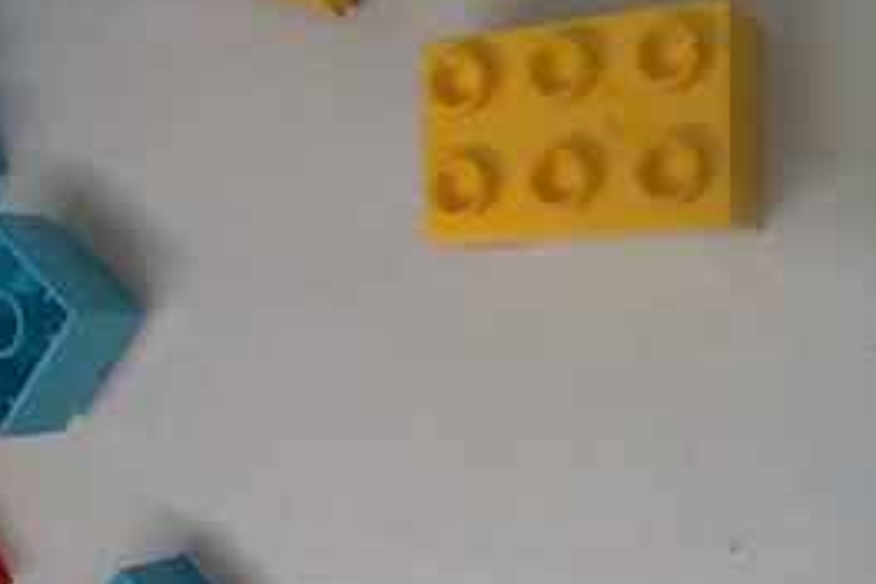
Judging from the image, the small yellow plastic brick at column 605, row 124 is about 1.9 inches long.
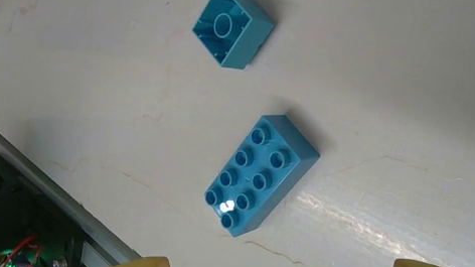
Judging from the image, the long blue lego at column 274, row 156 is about 2.5 inches long.
